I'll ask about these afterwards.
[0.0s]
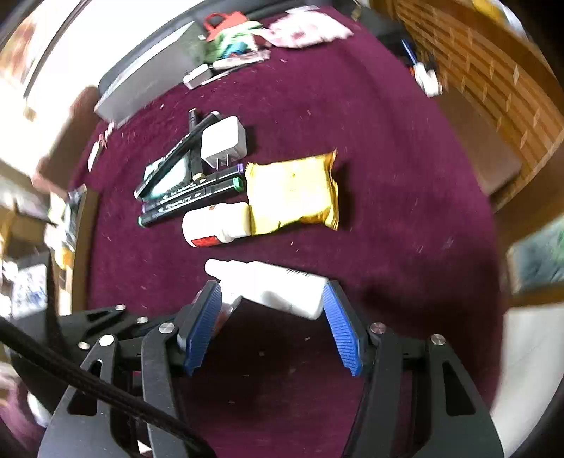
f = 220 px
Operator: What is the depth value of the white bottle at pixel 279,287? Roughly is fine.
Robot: ~141 mm
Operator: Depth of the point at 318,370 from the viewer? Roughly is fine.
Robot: ~139 mm
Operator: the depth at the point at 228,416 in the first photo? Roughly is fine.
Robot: ~145 mm
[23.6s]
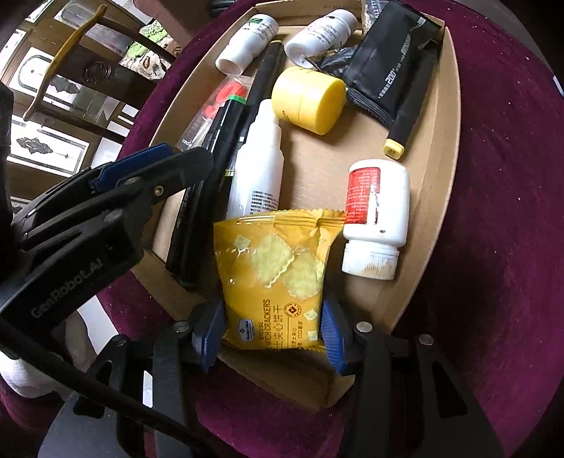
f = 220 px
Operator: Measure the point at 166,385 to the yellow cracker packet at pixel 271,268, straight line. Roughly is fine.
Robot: ~68 mm
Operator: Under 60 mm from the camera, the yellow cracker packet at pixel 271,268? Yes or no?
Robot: no
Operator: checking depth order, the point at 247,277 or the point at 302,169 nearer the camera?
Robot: the point at 247,277
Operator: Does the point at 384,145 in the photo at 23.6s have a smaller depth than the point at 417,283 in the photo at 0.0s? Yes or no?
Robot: yes
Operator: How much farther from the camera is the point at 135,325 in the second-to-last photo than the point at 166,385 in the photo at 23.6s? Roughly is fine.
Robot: 95 mm
